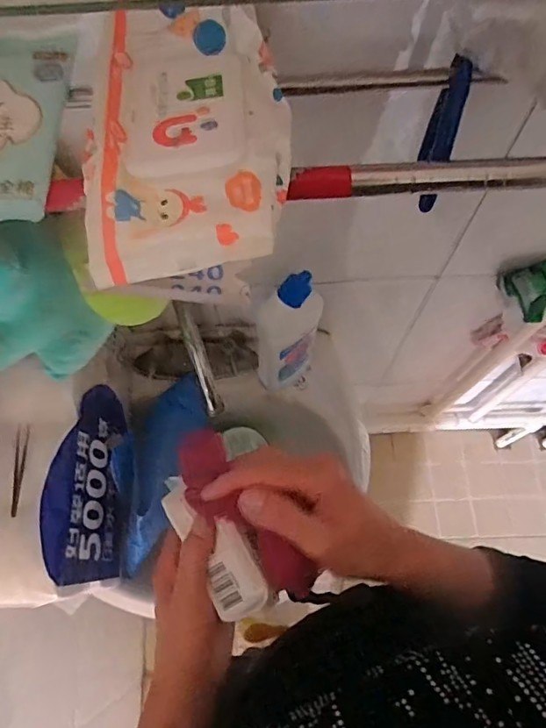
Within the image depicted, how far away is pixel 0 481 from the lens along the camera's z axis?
1.640ft

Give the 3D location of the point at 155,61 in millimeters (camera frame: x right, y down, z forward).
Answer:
(-71, -183, 311)

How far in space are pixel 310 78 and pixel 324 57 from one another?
0.77 inches

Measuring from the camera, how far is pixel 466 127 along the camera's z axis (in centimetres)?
45.5

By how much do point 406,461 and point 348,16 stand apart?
126.6 centimetres

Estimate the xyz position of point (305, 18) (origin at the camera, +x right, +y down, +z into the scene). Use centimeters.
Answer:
(2.2, -23.3, 34.6)

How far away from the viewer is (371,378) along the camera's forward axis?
103.0cm

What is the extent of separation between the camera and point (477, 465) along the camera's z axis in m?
1.447

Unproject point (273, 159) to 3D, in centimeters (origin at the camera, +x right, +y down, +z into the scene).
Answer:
(0.0, -11.0, 27.5)

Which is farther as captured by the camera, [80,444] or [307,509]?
[80,444]

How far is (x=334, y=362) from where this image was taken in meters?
0.762

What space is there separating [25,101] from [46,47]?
48mm

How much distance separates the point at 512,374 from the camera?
1032 millimetres

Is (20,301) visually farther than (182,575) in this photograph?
Yes

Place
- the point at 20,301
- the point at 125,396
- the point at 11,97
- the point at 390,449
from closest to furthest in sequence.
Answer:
the point at 11,97
the point at 20,301
the point at 125,396
the point at 390,449

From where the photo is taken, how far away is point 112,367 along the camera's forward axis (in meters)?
0.652

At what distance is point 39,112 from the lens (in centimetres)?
31.4

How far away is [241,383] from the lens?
2.514 feet

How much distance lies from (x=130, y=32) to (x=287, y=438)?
0.555 m

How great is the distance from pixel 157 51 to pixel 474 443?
4.581 feet

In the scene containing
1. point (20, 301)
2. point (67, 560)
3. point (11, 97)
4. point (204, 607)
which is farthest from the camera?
point (67, 560)

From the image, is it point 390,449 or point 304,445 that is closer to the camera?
point 304,445

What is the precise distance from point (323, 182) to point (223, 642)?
0.346 m
